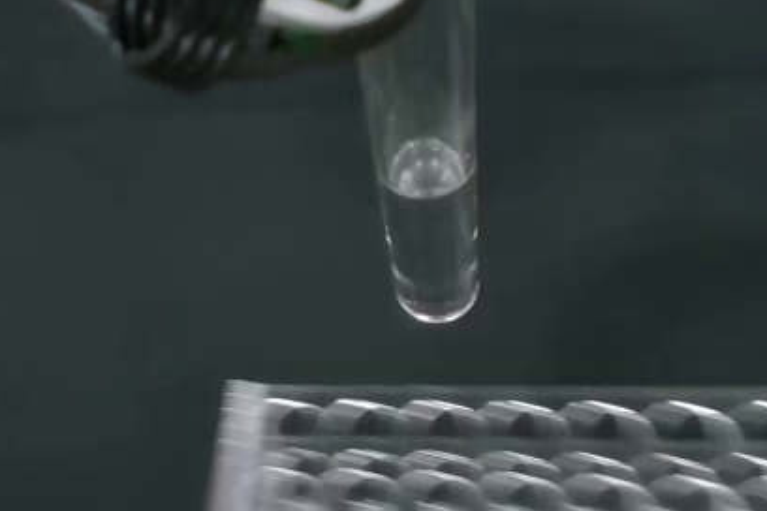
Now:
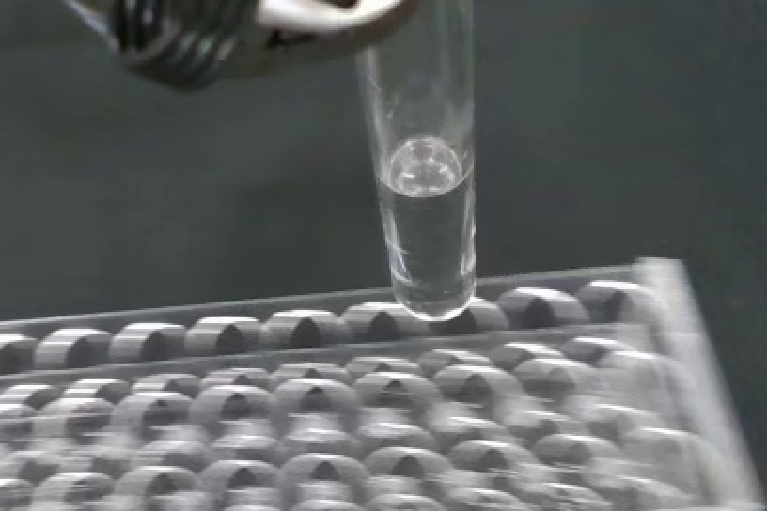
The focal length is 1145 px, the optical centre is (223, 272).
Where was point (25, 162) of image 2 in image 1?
[358, 222]
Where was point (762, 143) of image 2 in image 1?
out of view
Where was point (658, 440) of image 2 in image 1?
out of view
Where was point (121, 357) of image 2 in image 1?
[464, 431]
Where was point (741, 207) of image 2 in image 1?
out of view
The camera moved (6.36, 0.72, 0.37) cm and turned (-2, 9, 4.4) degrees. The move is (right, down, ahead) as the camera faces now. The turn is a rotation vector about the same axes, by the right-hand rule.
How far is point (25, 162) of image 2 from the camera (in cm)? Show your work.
Same point in image 1: (358, 222)
Lens distortion: small
With the camera's turn undone = (358, 222) rotated by (2, -9, -4.4) degrees = (172, 179)
Shift in x = 172 - 25 = 147 px
Pixels from centre = 172 - 223 = -51 px
Depth = (focal length * move right - pixels from centre * move ahead) / shift = (1145 * 6.36 - (-51) * 0.37) / 147 = (7282.2 - (-18.87)) / 147 = 7301.07 / 147 = 49.7 cm
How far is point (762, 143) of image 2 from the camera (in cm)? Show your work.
Same point in image 1: out of view, so can't triangulate
Depth by eye ~ 46.8 cm
